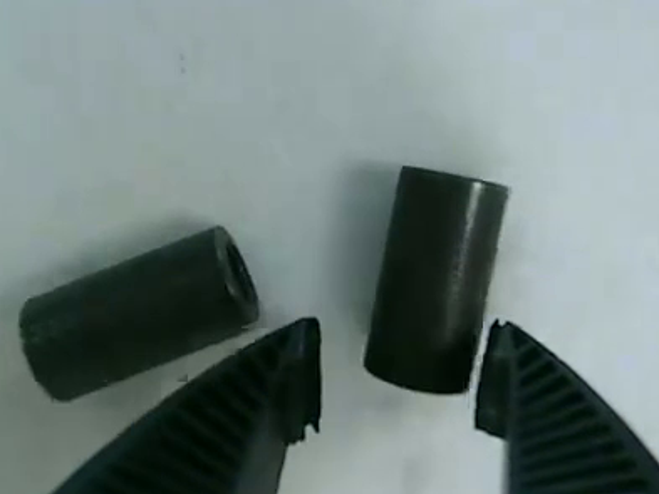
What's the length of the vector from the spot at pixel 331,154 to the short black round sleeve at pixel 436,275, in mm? Roughly 34 millimetres.
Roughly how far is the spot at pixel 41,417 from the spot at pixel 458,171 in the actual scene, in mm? Roughly 96 millimetres.
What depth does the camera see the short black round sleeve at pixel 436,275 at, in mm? Roughly 133 millimetres.
